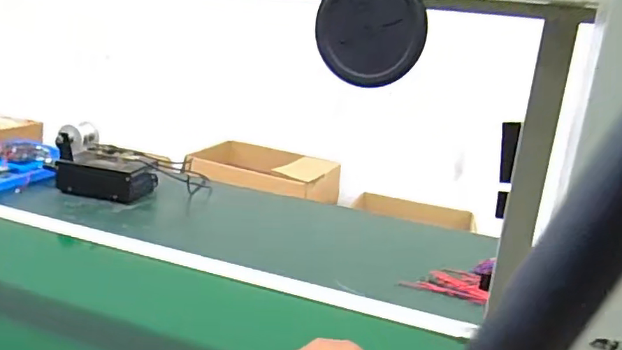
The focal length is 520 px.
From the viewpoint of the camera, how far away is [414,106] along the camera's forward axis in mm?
2774

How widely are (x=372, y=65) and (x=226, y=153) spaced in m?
2.479

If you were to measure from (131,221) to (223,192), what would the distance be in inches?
11.68

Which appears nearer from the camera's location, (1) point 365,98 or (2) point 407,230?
(2) point 407,230

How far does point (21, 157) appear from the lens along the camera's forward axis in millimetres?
1255

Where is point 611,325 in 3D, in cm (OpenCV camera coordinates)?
(14.3, 7.1, 24.4)

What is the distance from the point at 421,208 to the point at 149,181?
1.292 meters

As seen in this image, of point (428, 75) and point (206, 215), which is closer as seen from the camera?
point (206, 215)

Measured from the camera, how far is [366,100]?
2897 millimetres

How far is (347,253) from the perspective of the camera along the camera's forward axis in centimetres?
117.5

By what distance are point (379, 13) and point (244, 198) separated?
1.039m

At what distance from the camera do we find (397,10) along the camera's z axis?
27.6cm

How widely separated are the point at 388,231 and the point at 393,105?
69.89 inches

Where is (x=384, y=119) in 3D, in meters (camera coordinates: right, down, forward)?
(0.410, -0.310, 2.869)

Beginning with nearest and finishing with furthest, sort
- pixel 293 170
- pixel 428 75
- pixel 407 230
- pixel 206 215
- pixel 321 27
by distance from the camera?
pixel 321 27
pixel 407 230
pixel 206 215
pixel 293 170
pixel 428 75

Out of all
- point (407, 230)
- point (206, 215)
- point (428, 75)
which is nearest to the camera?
point (407, 230)

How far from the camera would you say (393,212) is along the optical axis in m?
2.299

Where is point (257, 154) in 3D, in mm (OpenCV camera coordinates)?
(-270, -103, 2662)

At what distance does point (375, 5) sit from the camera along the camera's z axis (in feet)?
0.921

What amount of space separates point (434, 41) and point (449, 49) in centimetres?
8.7

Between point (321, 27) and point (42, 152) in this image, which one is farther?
point (42, 152)

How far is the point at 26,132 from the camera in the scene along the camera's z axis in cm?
143.2

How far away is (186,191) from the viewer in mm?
1219
